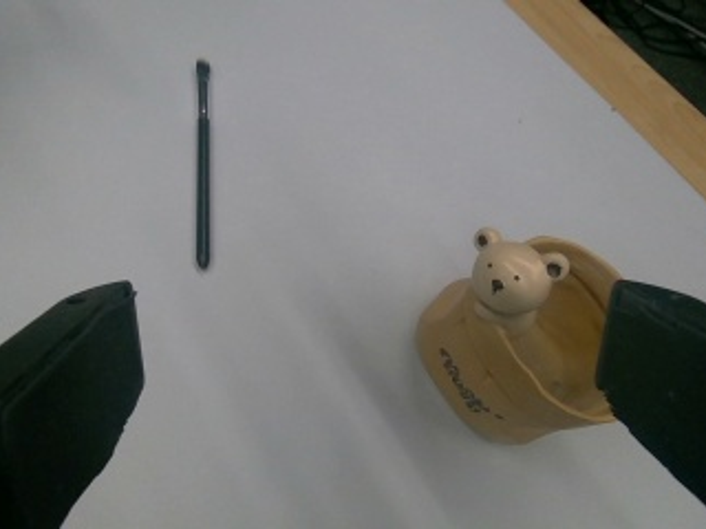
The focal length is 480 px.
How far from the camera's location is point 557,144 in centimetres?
34.5

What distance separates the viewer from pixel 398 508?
0.736 ft

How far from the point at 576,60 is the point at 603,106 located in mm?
74

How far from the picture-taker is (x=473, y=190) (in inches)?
12.38

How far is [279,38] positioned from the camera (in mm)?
343

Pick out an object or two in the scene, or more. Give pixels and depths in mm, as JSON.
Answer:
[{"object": "thin black brush", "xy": [201, 164], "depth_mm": 282}, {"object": "pot", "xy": [506, 364], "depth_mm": 188}]

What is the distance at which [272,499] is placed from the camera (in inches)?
8.51

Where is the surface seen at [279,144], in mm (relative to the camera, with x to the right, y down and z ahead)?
(-47, -77, 303)

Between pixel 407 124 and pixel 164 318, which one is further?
pixel 407 124

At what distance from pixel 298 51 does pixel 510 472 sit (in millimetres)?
298

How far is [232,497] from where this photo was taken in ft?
0.700

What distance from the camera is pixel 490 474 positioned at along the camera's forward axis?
0.239 metres

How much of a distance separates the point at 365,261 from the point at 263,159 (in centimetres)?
9.1

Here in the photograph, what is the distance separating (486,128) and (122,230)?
0.247 m

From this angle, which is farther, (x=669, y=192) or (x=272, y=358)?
(x=669, y=192)

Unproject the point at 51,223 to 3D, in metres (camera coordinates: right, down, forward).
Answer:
(-0.166, -0.022, 0.253)

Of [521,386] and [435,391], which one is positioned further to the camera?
[435,391]

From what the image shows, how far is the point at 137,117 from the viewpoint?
0.293 metres
